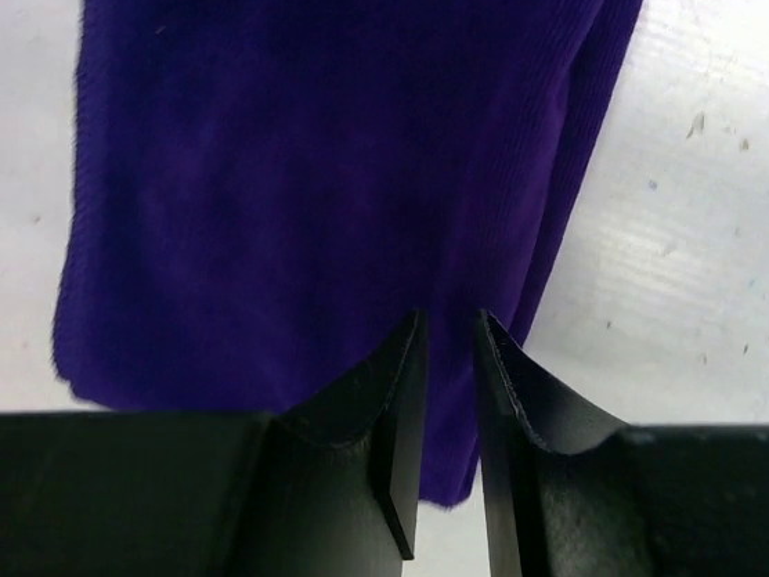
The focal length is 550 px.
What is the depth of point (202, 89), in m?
0.157
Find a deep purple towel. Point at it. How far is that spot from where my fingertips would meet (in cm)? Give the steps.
Where the fingertips would meet: pixel (448, 323), depth ≈ 14.9 cm
Deep purple towel: pixel (339, 114), depth ≈ 15.7 cm
Forward = object depth - fingertip depth = 15.7 - 14.9 = 0.8 cm
Right of the fingertips ≈ -3.2 cm
Down from the fingertips ≈ -5.9 cm
Straight-line distance = sqrt(forward^2 + right^2 + down^2) = sqrt(0.8^2 + (-3.2)^2 + (-5.9)^2) = 6.8 cm
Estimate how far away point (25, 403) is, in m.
0.221
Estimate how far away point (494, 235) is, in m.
0.159
